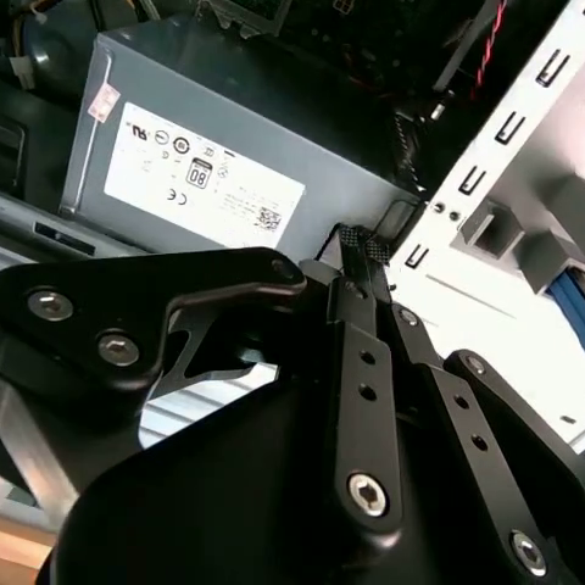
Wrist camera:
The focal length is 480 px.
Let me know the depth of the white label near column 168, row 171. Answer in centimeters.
approximately 20.1 centimeters
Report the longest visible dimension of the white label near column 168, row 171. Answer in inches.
approximately 3.0 inches
